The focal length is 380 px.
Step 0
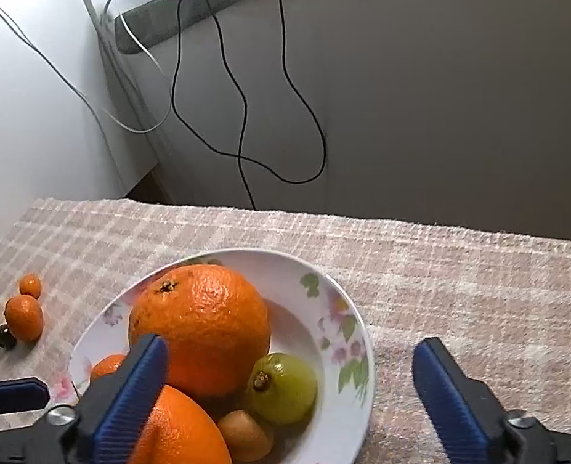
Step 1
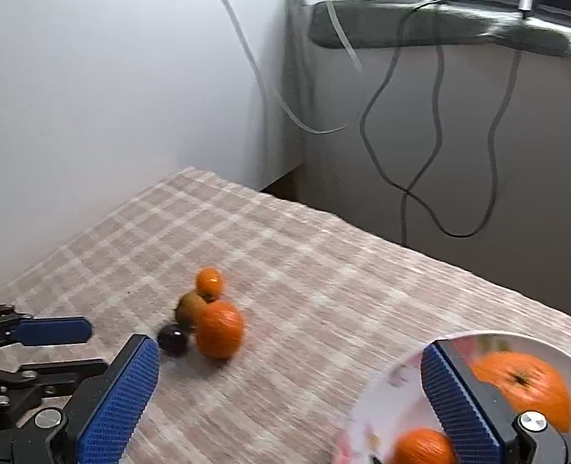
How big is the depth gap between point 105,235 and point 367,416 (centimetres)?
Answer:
Roughly 22.9 cm farther from the camera.
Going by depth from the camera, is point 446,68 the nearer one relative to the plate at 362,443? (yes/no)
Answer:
No
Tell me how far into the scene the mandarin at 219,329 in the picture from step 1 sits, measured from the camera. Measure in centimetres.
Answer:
Maybe 24.8 cm.
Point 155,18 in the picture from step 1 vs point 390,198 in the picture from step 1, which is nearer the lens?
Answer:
Point 155,18 in the picture from step 1.
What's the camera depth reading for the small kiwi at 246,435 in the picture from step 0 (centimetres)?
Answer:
14.6 cm or so.
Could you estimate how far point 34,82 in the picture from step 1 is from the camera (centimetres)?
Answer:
I'd say 34.3 cm.
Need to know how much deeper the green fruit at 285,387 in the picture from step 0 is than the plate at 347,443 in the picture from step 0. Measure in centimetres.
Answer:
By about 2.3 cm.
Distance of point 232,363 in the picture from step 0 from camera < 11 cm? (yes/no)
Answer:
No
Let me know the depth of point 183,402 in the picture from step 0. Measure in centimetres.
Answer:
Around 13.1 cm.
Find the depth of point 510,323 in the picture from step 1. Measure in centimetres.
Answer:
25.2 cm or so.
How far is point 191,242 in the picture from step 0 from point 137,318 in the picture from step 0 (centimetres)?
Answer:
approx 14.4 cm
